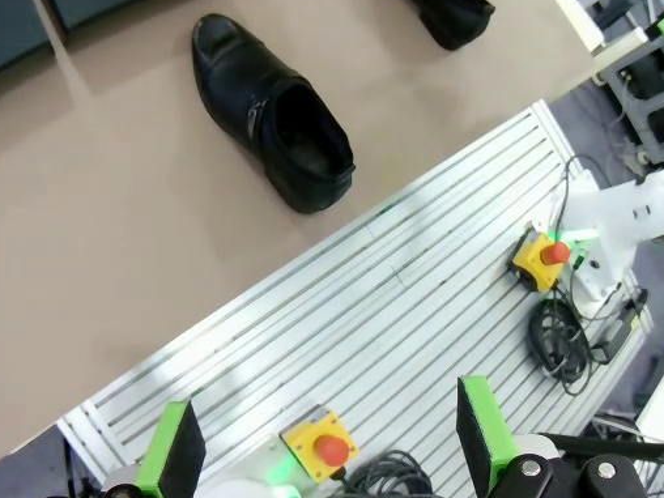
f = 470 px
> depth from camera for point (554, 167)
Answer in millimeters. Just the number.
902
> depth from camera for point (130, 306)
Answer in millimeters. Just the number.
460
> depth from camera for point (267, 428)
Answer in millimeters. Just the number.
624
> depth from camera for point (484, 311)
Answer in millimeters. Just the number.
782
> depth from camera for point (641, 431)
Answer in millimeters. Just the number.
762
